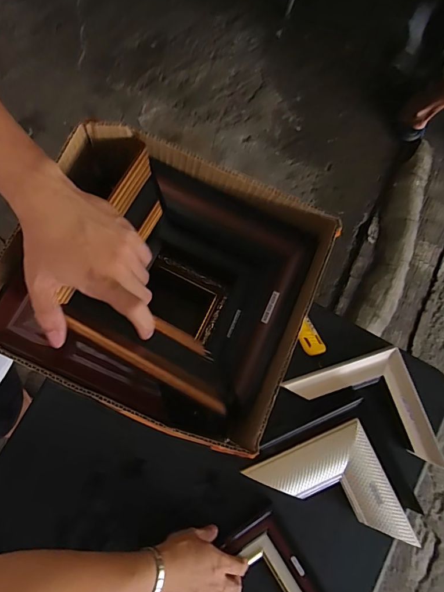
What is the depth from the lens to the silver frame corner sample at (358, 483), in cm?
56.9
